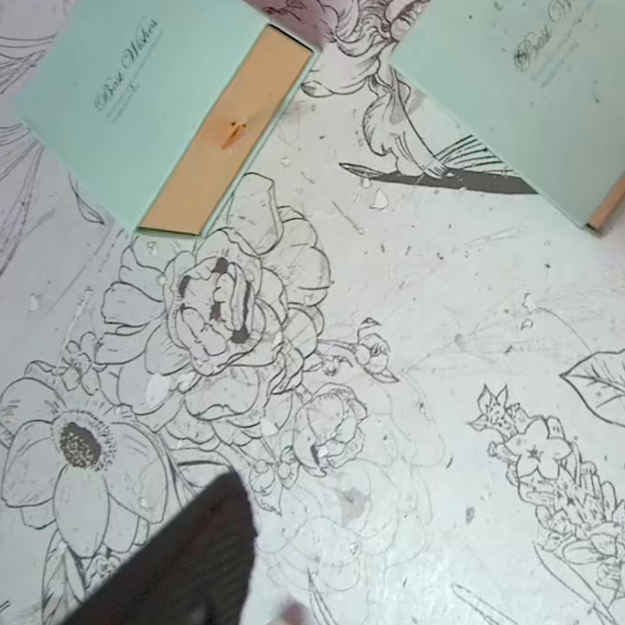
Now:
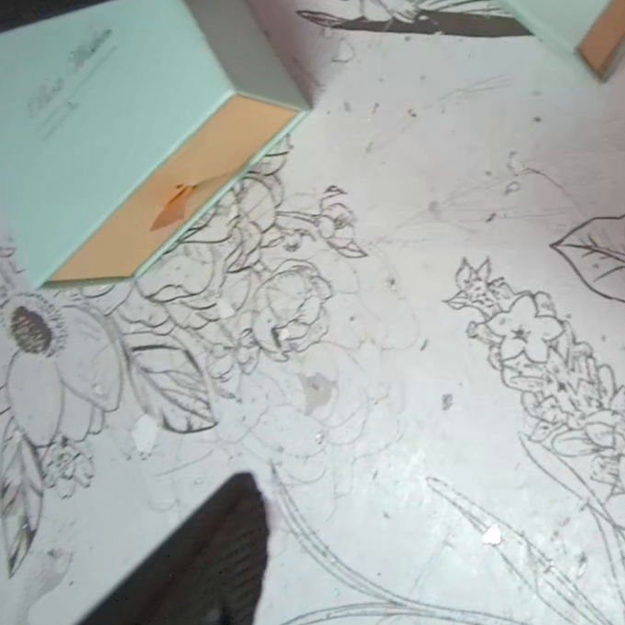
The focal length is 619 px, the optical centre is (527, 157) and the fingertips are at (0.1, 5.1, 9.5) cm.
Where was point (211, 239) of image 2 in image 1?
[257, 363]
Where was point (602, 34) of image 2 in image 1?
[604, 207]
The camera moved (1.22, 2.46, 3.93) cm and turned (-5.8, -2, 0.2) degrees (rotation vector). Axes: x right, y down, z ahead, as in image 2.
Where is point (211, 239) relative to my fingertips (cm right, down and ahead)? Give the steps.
Same point in image 1: (257, 363)
Lens distortion: small
Without the rotation = (257, 363) rotated by (5.8, 2, -0.2) degrees = (290, 294)
Parallax in x = 290 - 211 = 79 px
Pixels from centre = 290 - 527 = -237 px
Depth = (focal length · move right - pixels from centre · move ahead) / parallax = (619 · 1.22 - (-237) · 3.93) / 79 = (755.18 - (-931.41)) / 79 = 1686.59 / 79 = 21.3 cm
Right of the camera = (x - centre x) · depth / focal length = (211 - 527) · 21.3 / 619 = -10.9 cm
Down from the camera = (y - centre y) · depth / focal length = (239 - 157) · 21.3 / 619 = 2.8 cm
Offset = (right, down, depth) - fingertips = (-10.9, 2.8, 21.3) - (0.1, 5.1, 9.5) = (-11.0, -2.3, 11.8) cm
Between the fingers? no
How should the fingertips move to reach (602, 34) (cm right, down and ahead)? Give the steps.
Same point in image 1: (604, 207)
Lens distortion: small, but non-square pixels can throw off triangulation
Estimated depth ≈ 16.1 cm
Right of the camera ≈ 1.9 cm
Down from the camera ≈ -3.0 cm
Offset = (right, down, depth) - fingertips = (1.9, -3.0, 16.1) - (0.1, 5.1, 9.5) = (1.8, -8.1, 6.6) cm
Between the fingers? no
